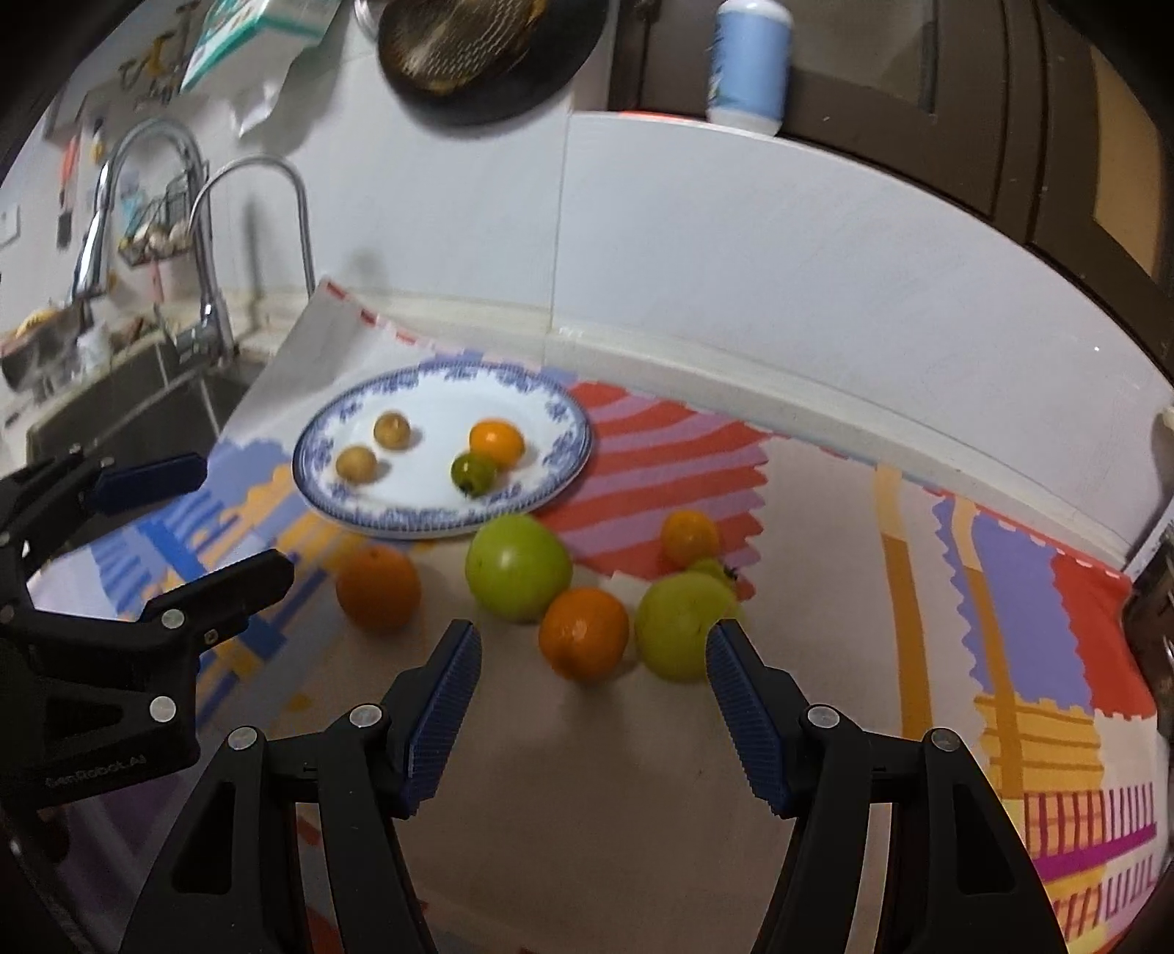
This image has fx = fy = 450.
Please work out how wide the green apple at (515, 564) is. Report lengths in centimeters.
4.6 centimeters

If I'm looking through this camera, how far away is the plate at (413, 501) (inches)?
10.3 inches

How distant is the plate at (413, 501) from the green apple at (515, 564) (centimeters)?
10.9 centimeters

